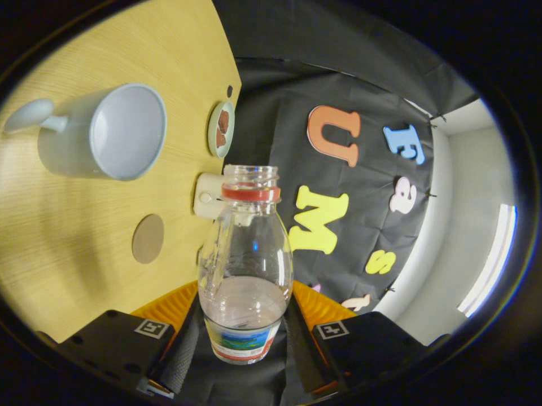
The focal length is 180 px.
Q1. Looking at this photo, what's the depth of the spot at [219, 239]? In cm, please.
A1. About 9 cm.

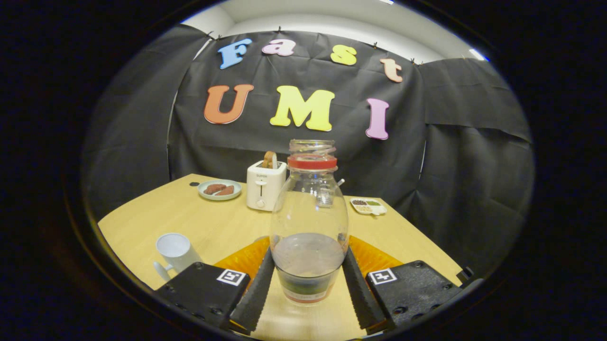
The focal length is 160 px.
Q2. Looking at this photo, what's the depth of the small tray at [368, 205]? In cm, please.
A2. About 63 cm.

